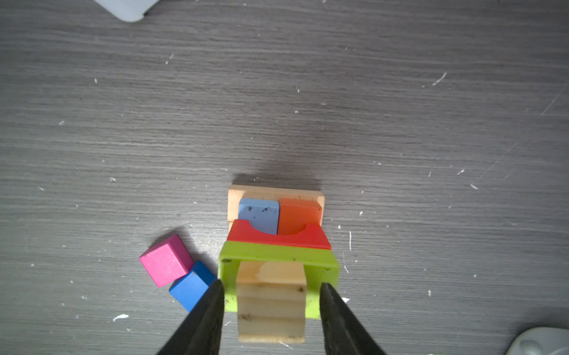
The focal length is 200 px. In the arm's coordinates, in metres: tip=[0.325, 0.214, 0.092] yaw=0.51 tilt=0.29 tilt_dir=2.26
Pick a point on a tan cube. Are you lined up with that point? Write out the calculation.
Tan cube: pixel (271, 294)
Spot straight below the gripper: (272, 291)
Error right in the picture ≈ 0.000 m
Error up in the picture ≈ 0.006 m
Picture right, in the arm's axes = (cos(yaw), sin(yaw)) = (cos(0.51), sin(0.51)) = (0.873, 0.488)
Picture up, in the arm's axes = (-sin(yaw), cos(yaw)) = (-0.488, 0.873)
Move = error right × picture right + error up × picture up = 0.000 × (0.873, 0.488) + 0.006 × (-0.488, 0.873) = (-0.003, 0.005) m
Target = tip + move = (0.325, 0.214) + (-0.003, 0.005) = (0.322, 0.219) m
Length of the move = √((-0.003)² + 0.005²) = 0.006 m
Lined up (within 0.02 m)? 0.006 < 0.02, so yes
